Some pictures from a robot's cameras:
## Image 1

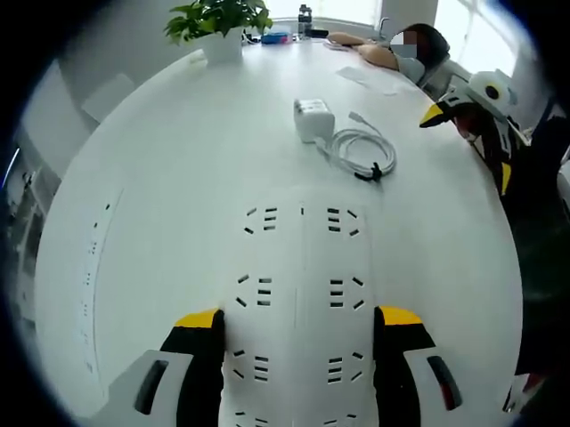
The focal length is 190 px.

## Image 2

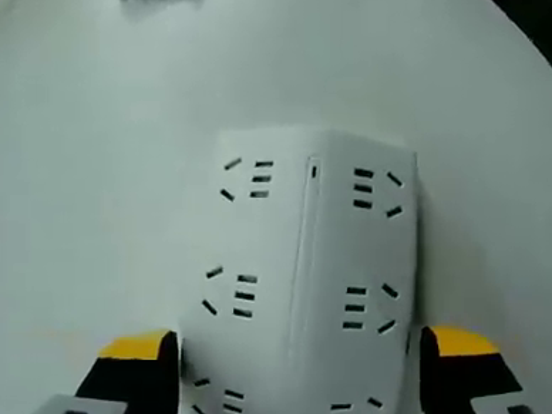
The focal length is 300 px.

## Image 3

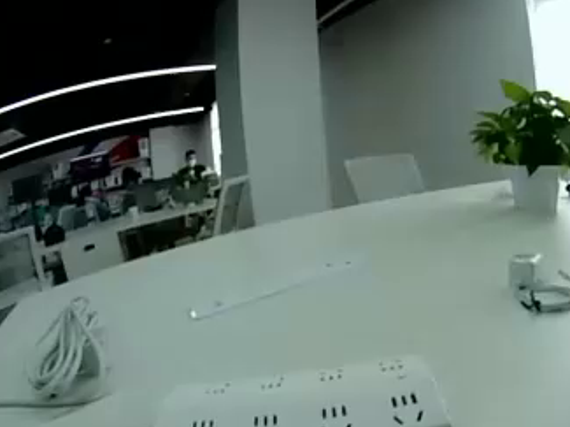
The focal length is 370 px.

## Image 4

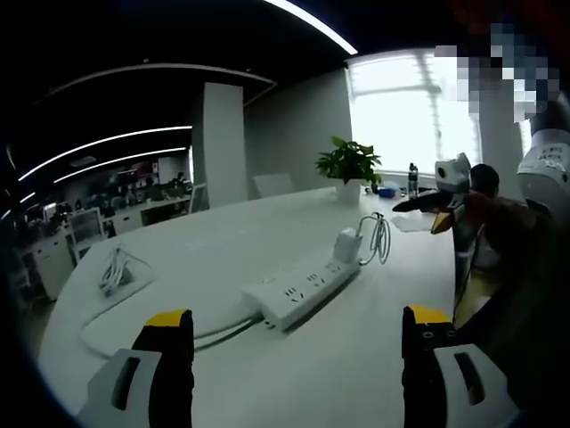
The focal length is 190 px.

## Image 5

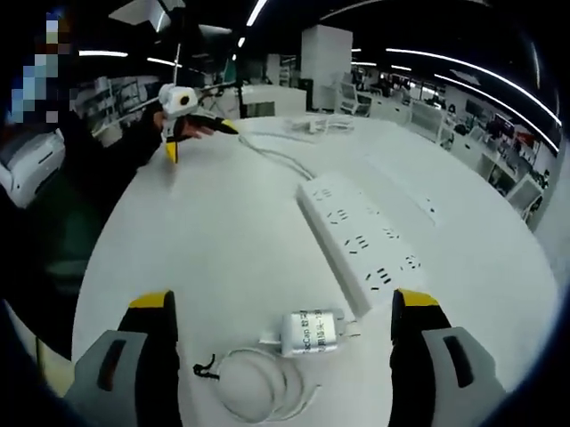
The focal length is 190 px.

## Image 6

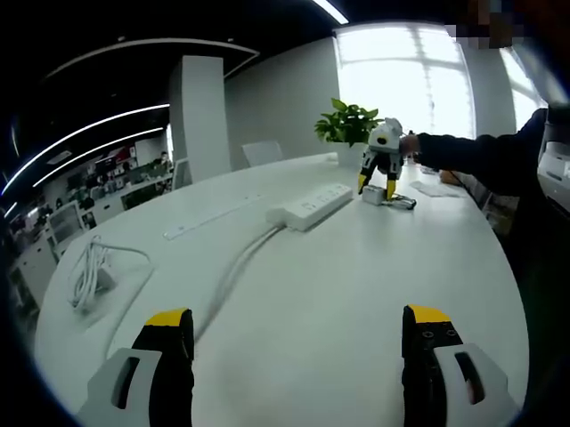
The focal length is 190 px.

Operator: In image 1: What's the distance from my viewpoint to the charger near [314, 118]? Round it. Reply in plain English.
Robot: The charger near [314, 118] sits about 16 centimetres away.
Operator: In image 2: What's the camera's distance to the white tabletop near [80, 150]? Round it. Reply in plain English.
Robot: Approximately 17 centimetres.
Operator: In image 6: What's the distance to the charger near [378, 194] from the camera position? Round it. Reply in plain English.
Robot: The camera is 38 centimetres from the charger near [378, 194].
